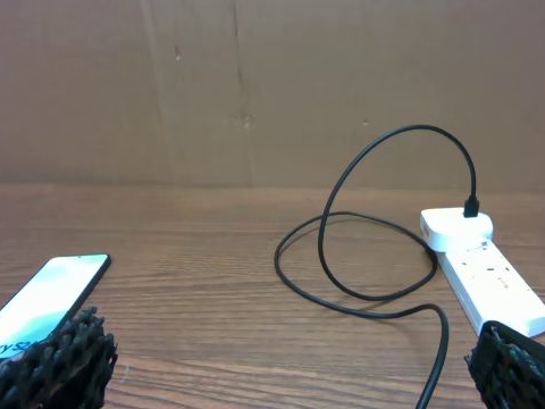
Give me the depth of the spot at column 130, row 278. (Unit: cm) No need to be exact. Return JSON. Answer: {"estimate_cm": 44}
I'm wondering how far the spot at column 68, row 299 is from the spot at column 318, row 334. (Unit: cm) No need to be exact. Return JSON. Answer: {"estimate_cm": 26}
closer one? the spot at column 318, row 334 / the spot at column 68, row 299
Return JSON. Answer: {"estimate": "spot at column 318, row 334"}
